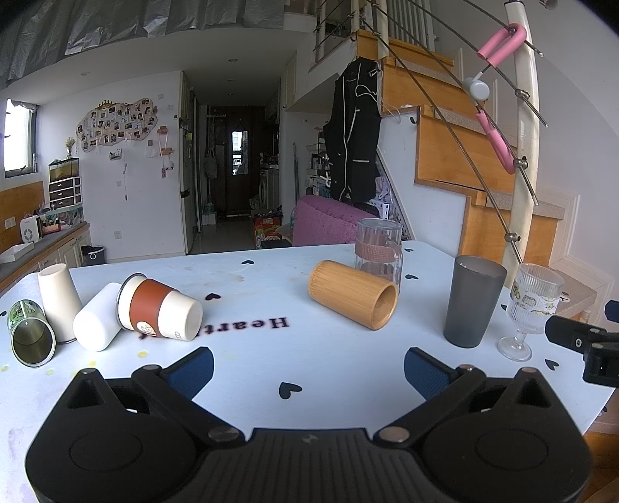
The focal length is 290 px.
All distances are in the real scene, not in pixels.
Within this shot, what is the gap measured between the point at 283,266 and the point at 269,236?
239.9 centimetres

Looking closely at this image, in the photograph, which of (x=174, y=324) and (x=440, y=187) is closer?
(x=174, y=324)

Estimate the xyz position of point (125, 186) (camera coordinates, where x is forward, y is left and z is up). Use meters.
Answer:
(2.344, 1.829, 0.951)

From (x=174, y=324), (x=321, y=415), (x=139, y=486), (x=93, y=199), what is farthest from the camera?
(x=93, y=199)

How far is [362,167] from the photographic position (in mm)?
1082

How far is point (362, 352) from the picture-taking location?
34.7 cm

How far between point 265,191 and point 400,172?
3.190 metres

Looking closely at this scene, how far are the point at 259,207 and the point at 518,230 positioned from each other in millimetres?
4056

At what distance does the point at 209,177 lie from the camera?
4043 millimetres

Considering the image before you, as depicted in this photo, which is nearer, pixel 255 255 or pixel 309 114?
pixel 255 255

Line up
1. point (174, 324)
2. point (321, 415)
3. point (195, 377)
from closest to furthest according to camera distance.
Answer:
point (195, 377) → point (321, 415) → point (174, 324)

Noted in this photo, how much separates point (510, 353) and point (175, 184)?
9.546 feet

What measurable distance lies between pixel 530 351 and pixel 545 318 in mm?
77

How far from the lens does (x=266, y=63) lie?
2.150m

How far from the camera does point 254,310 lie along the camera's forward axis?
43.6 cm

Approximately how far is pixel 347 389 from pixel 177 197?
2808 mm

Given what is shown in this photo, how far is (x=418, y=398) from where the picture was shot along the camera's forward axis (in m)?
0.273

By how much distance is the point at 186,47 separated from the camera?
1544 millimetres

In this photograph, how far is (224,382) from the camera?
28.9 centimetres

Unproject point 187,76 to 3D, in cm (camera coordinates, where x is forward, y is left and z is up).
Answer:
(224.5, 127.3, 214.9)

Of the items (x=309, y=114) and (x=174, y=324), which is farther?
(x=309, y=114)

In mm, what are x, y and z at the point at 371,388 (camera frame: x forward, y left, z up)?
(290, -66, -114)

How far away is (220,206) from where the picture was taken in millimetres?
4424
